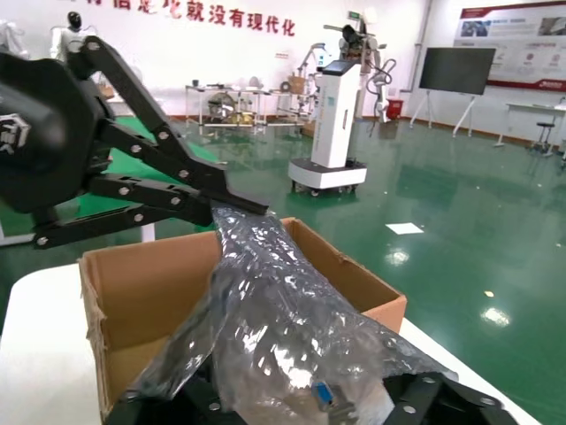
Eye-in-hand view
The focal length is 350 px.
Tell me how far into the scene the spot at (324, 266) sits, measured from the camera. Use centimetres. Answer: Approximately 50.5 cm.
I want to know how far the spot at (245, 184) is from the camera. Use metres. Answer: 3.451 m from the camera.
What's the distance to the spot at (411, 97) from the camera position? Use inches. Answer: It's roughly 271.7 in from the lens.
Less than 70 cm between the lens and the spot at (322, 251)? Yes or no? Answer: yes
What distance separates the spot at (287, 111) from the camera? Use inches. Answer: 232.7 in.
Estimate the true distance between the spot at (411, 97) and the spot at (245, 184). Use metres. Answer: 4.962 m
